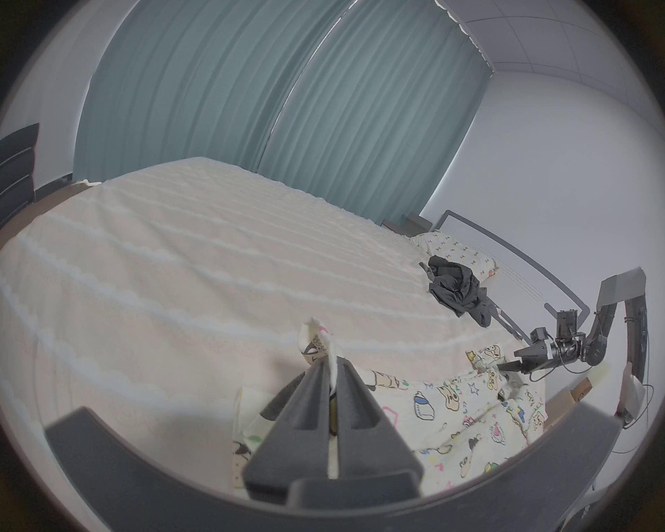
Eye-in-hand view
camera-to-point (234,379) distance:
11.7 centimeters.
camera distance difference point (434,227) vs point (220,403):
153.7 centimeters.
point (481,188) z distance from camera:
125.1 centimeters.
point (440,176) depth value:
163.3 centimeters.
